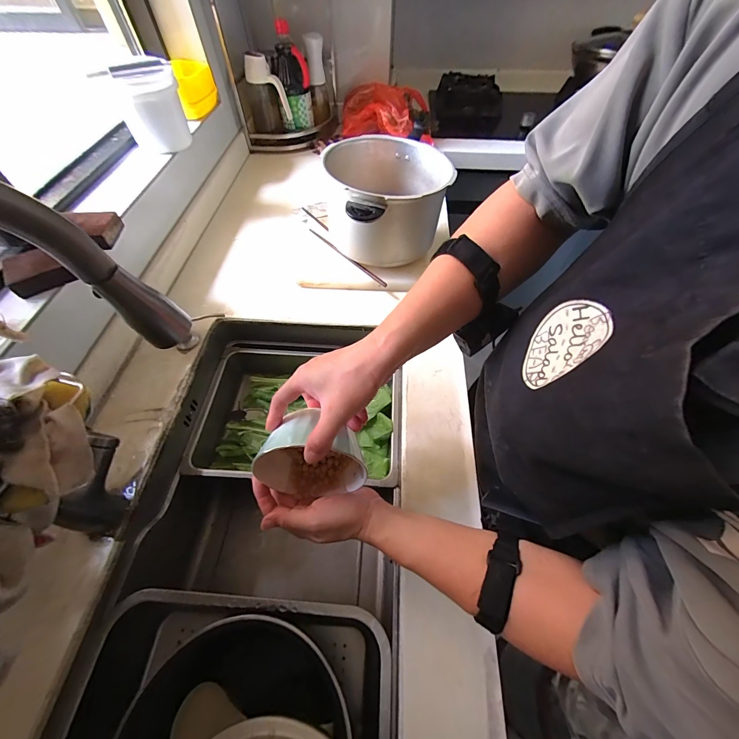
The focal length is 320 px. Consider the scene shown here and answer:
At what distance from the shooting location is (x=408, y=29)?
1049mm

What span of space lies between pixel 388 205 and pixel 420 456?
40.0 centimetres

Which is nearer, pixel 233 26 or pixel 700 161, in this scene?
pixel 700 161

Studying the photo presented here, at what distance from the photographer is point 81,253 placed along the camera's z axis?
0.791ft

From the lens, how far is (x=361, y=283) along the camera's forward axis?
65.8 cm

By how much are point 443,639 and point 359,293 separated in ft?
1.821

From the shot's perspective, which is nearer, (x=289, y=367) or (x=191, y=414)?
(x=191, y=414)

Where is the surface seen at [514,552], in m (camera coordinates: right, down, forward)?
(0.133, 0.167, 0.294)

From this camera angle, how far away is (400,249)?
0.601 metres

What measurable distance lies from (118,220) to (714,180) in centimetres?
69.6

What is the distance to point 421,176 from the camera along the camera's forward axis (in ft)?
2.160

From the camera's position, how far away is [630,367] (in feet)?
0.506

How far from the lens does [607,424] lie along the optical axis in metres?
0.156

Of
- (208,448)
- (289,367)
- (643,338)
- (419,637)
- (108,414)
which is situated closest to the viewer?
(643,338)

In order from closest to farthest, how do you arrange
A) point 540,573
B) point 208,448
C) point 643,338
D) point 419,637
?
1. point 643,338
2. point 540,573
3. point 419,637
4. point 208,448

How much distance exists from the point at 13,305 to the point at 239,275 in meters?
0.343

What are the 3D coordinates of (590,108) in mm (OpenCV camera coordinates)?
(171, -202, 249)

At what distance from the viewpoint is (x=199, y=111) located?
759mm

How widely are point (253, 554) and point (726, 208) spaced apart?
0.708 m

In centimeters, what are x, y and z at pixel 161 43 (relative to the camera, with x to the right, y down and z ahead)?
(-54.0, -84.5, 83.5)

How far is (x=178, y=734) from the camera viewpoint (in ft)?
1.217

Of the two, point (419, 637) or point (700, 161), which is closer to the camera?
point (700, 161)

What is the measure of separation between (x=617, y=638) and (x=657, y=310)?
0.210m
